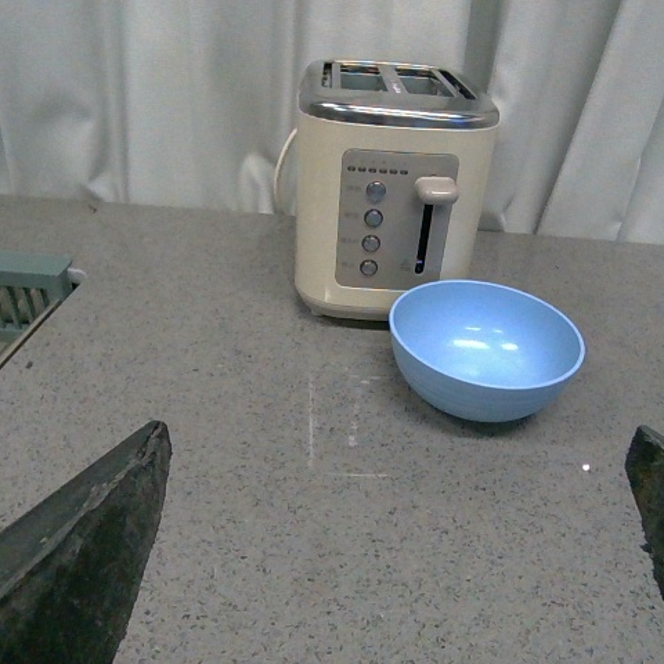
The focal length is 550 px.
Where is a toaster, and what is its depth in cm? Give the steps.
Pixel: (393, 134)
Edge pixels: (298, 187), (483, 195)
Span in pixels = √((483 − 298)² + (195 − 187)²) = 185 px
Physical span ≈ 14.4 cm
Distance = focal length × physical span / span in pixels = 550 × 14.4 / 185 = 42.8 cm
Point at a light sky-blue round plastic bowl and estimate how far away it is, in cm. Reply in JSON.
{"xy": [486, 352], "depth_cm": 44.7}
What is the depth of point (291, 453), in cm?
35.7
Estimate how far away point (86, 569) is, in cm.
7.3
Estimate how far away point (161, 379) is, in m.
0.41
